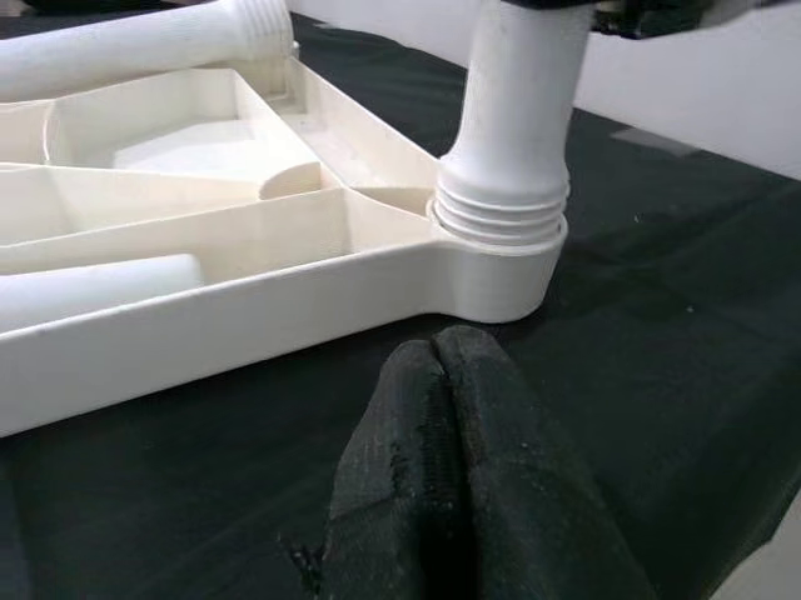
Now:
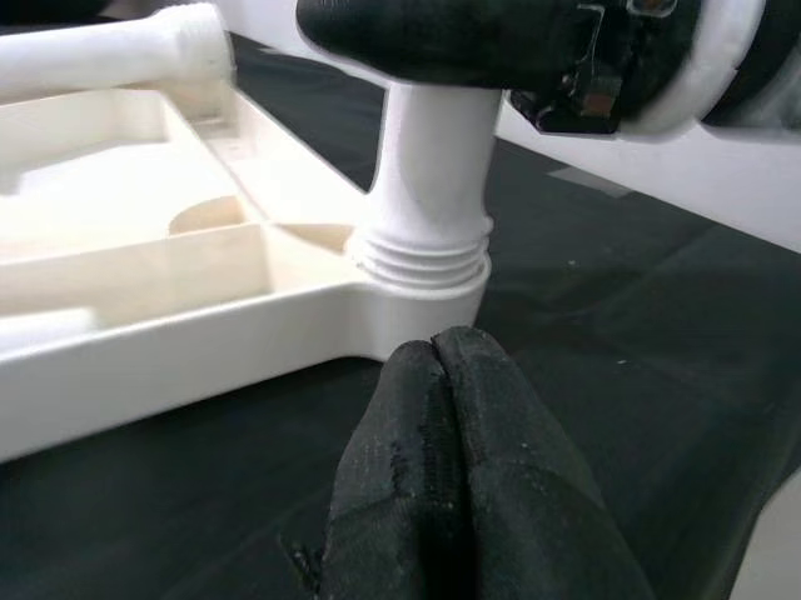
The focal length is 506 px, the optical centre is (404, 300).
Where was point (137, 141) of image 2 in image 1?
[211, 119]
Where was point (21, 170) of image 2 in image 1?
[113, 149]
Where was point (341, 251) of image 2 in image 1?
[422, 212]
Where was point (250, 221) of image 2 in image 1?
[334, 186]
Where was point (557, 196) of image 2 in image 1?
[619, 157]
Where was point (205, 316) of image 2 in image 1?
[308, 270]
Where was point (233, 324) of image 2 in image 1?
[331, 277]
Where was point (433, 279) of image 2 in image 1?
[515, 235]
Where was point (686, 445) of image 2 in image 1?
[760, 391]
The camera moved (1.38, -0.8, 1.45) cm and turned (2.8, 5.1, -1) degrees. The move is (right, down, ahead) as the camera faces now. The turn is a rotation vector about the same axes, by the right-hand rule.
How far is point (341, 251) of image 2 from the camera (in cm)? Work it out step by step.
In image 1: (422, 212)
Lens distortion: small
Without the rotation = (422, 212) rotated by (-2.8, -5.1, 1) degrees = (378, 237)
Parallax in x = 378 − 341 = 37 px
Pixels from centre = 378 − 404 = -26 px
Depth = (focal length × move right − pixels from centre × move ahead) / parallax = (506 × 1.38 − (-26) × 1.45) / 37 = (698.28 − (-37.7)) / 37 = 735.98 / 37 = 19.9 cm
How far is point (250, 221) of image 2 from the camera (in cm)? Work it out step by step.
In image 1: (334, 186)
Lens distortion: small
Without the rotation = (334, 186) rotated by (-2.8, -5.1, 1) degrees = (290, 209)
Parallax in x = 290 − 250 = 40 px
Pixels from centre = 290 − 404 = -114 px
Depth = (focal length × move right − pixels from centre × move ahead) / parallax = (506 × 1.38 − (-114) × 1.45) / 40 = (698.28 − (-165.3)) / 40 = 863.58 / 40 = 21.6 cm
